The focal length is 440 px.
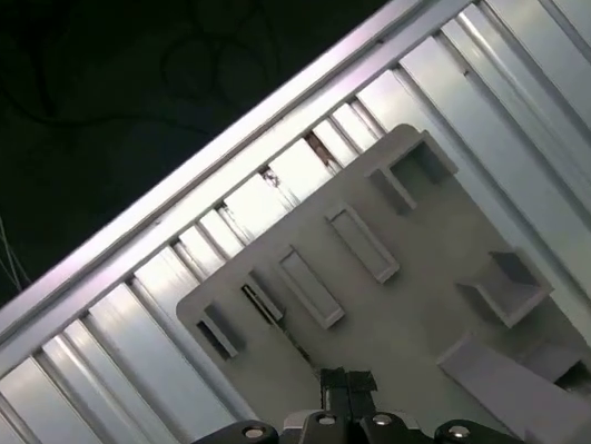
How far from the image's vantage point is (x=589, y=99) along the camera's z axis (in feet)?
1.011

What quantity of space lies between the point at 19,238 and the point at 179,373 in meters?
1.041

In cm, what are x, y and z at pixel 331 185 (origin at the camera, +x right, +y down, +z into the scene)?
(2.5, -2.5, 30.1)

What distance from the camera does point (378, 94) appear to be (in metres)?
0.310

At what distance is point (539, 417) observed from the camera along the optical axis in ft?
0.565

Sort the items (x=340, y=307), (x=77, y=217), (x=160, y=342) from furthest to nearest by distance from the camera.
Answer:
(x=77, y=217) → (x=160, y=342) → (x=340, y=307)

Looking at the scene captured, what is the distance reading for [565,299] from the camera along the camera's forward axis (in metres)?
0.304

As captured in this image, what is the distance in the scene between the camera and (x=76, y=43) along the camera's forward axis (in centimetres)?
115.3

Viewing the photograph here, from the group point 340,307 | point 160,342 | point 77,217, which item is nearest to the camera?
point 340,307

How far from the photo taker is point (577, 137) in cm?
30.8

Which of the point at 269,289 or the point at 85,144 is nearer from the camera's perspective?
the point at 269,289

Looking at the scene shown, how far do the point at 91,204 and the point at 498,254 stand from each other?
1.075 meters

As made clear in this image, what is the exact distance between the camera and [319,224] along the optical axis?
0.299 meters

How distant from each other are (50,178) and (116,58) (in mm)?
350

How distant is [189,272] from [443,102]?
21.6cm

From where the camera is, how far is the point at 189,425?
0.306m

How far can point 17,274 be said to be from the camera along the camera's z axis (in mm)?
1139

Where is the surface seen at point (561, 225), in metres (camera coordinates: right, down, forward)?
(0.191, 0.002, 0.306)

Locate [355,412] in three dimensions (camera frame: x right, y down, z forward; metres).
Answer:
(0.017, 0.055, 0.127)

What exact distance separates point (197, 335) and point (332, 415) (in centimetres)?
17.7

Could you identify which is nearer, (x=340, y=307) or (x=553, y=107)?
(x=340, y=307)

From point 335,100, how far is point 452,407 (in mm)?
228

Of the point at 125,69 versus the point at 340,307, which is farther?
the point at 125,69
